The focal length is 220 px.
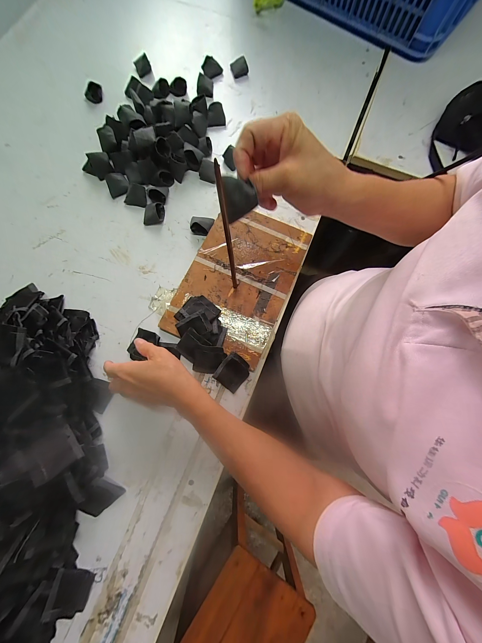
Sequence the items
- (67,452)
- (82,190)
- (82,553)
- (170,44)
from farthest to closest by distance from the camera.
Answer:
(170,44), (82,190), (82,553), (67,452)

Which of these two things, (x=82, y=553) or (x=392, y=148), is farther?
(x=392, y=148)

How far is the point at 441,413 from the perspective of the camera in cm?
14.1

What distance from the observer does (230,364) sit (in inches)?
13.66

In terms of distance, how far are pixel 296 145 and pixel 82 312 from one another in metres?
0.397

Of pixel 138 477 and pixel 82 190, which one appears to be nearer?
pixel 138 477

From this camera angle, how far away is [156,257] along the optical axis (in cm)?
40.7

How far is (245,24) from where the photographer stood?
0.530m

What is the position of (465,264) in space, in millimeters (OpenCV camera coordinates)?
(177, -45, 171)

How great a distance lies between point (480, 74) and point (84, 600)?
1621 mm

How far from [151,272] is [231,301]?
0.526ft

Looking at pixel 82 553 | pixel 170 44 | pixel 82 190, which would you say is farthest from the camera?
pixel 170 44

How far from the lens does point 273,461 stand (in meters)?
0.245

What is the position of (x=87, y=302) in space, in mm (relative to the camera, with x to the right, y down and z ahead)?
(-269, -33, 382)

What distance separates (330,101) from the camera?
50.9 cm

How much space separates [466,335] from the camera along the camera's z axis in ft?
0.498

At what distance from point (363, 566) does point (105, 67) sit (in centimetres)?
93.6

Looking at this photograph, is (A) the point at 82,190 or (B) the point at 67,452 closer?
(B) the point at 67,452

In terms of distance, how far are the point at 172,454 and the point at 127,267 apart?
328 mm

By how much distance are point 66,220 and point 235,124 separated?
40.9 centimetres

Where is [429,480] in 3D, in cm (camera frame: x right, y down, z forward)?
(10.9, 9.2, 12.5)

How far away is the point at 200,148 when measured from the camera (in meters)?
0.440

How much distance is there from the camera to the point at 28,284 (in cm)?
38.6
